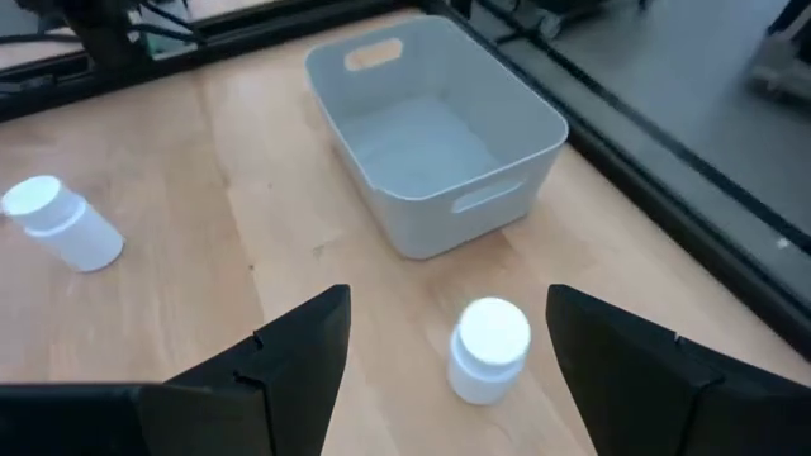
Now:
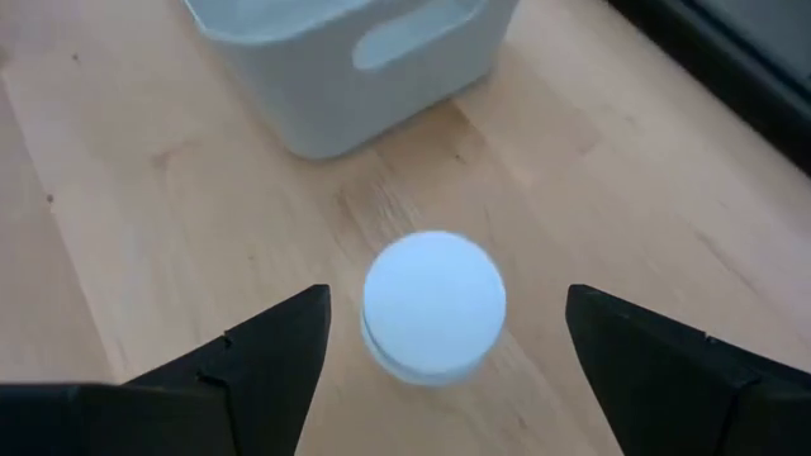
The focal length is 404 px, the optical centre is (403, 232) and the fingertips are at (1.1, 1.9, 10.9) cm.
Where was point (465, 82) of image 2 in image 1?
[510, 220]
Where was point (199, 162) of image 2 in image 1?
[341, 254]
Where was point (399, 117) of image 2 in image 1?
[468, 237]
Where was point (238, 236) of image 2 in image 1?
[364, 301]
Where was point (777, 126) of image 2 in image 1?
[714, 263]
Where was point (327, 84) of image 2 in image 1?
[435, 219]
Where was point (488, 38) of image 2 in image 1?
[527, 196]
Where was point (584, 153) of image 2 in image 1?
[586, 269]
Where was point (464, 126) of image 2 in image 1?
[507, 246]
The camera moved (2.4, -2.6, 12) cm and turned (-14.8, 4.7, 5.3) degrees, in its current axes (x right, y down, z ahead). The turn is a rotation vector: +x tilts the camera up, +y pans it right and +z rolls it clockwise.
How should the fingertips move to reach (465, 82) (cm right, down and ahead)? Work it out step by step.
Same point in image 1: (510, 220)
Lens distortion: small
Without the rotation = (510, 220) rotated by (14.8, -4.7, -5.3) degrees = (473, 105)
Shift in y = 105 - 82 = 23 px
Pixels from centre = 105 - 232 = -127 px
Depth = (focal length * move down - pixels from centre * move ahead) / shift = (404 * (-2.6) - (-127) * 12) / 23 = (-1050.4 - (-1524)) / 23 = 473.6 / 23 = 20.6 cm
Right of the camera = (x - centre x) * depth / focal length = (465 - 403) * 20.6 / 404 = 3.2 cm
Down from the camera = (y - centre y) * depth / focal length = (82 - 232) * 20.6 / 404 = -7.6 cm
Offset = (right, down, depth) - fingertips = (3.2, -7.6, 20.6) - (1.1, 1.9, 10.9) = (2.1, -9.5, 9.7) cm
Between the fingers? no
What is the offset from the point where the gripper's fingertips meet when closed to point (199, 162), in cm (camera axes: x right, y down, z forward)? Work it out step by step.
Same point in image 1: (341, 254)
Lens distortion: small
Without the rotation = (341, 254) rotated by (14.8, -4.7, -5.3) degrees = (302, 156)
Shift in x = 302 - 199 = 103 px
Pixels from centre = 302 - 403 = -101 px
Depth = (focal length * move right - pixels from centre * move ahead) / shift = (404 * 2.4 - (-101) * 12) / 103 = (969.6 - (-1212)) / 103 = 2181.6 / 103 = 21.2 cm
Right of the camera = (x - centre x) * depth / focal length = (199 - 403) * 21.2 / 404 = -10.7 cm
Down from the camera = (y - centre y) * depth / focal length = (162 - 232) * 21.2 / 404 = -3.7 cm
Offset = (right, down, depth) - fingertips = (-10.7, -3.7, 21.2) - (1.1, 1.9, 10.9) = (-11.8, -5.6, 10.3) cm
Between the fingers? no
